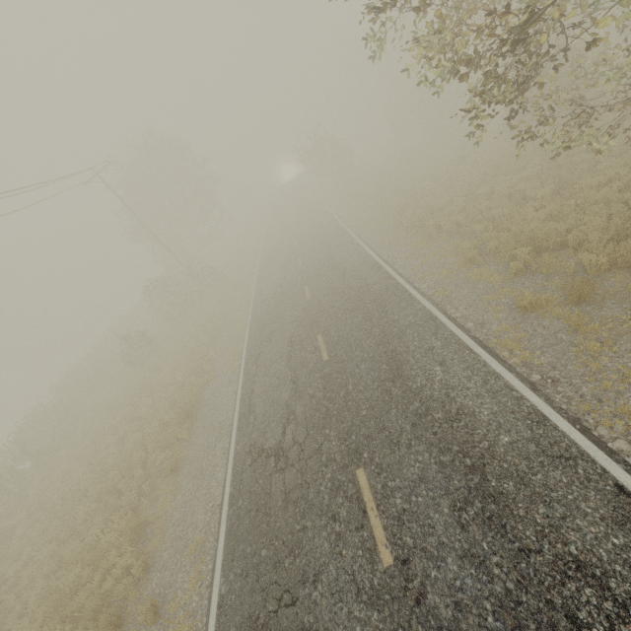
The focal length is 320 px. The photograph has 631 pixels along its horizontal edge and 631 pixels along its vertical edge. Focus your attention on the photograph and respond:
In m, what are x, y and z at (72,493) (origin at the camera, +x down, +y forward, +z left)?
(7.16, 12.70, 9.78)

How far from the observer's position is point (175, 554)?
773 cm

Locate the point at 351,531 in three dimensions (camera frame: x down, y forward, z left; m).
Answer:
(3.90, 5.69, -0.65)

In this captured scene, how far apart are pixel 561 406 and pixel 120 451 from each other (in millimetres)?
15658

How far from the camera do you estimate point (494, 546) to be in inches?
178

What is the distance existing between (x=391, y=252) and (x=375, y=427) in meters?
9.34

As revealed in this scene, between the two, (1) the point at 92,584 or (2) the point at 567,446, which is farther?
(1) the point at 92,584

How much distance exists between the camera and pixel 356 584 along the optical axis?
504 centimetres

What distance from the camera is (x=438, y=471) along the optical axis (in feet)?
18.8

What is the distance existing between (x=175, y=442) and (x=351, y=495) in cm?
788

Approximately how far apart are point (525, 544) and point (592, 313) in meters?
5.12

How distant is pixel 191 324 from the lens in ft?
72.4

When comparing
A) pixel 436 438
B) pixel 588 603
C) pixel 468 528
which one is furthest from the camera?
pixel 436 438

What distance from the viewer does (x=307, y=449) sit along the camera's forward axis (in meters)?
7.75

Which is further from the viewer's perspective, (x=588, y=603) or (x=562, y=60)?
(x=562, y=60)

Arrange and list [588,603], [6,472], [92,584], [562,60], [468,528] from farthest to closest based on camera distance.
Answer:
[6,472], [562,60], [92,584], [468,528], [588,603]

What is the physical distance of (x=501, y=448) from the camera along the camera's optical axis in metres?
5.52

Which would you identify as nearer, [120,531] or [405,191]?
[120,531]

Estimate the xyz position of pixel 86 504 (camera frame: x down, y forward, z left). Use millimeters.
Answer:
(6943, 11602, 8429)

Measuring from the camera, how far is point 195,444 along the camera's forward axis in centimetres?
1093

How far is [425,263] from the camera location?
12.2m
